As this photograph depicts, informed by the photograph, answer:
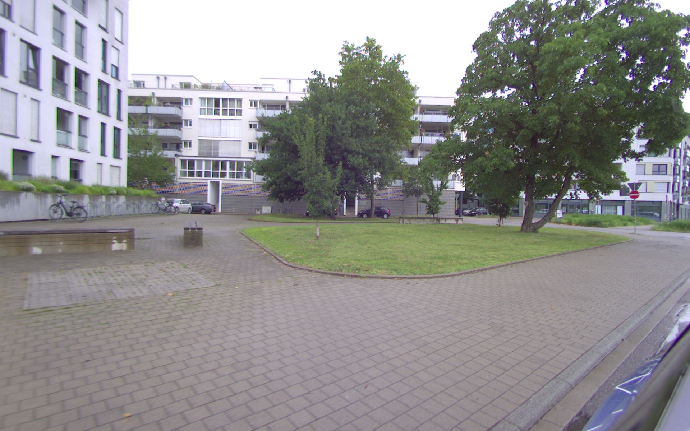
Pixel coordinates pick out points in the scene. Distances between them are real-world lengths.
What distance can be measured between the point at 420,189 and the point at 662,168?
4480 centimetres

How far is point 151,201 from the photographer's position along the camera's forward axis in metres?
26.9

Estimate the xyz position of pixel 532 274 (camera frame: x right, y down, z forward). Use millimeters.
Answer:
(4152, 1310, 7722)

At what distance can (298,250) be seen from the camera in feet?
31.2

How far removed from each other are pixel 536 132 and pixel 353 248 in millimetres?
13999

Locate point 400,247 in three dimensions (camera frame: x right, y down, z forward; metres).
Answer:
(1.87, 1.08, 11.13)

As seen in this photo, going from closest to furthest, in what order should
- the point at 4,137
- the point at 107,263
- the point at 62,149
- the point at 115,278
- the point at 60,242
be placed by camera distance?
the point at 115,278, the point at 107,263, the point at 60,242, the point at 4,137, the point at 62,149

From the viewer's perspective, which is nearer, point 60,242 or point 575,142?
point 60,242

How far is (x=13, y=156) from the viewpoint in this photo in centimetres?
2102

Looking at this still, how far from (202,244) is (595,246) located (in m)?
14.0

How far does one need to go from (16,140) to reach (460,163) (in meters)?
24.1

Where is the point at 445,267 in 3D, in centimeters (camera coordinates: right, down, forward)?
(234, 120, 791)

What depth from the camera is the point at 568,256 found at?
10592 mm

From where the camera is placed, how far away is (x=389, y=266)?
24.9 feet

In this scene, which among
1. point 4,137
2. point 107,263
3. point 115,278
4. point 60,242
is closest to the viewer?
point 115,278

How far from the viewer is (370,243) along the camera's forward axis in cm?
1150

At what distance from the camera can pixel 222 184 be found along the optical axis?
154ft

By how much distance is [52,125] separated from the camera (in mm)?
21567

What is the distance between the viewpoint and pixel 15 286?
552 centimetres

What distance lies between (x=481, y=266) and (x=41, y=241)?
32.7 feet

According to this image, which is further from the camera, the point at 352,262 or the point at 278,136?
the point at 278,136

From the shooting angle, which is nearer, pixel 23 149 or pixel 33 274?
pixel 33 274

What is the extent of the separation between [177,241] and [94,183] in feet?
61.8
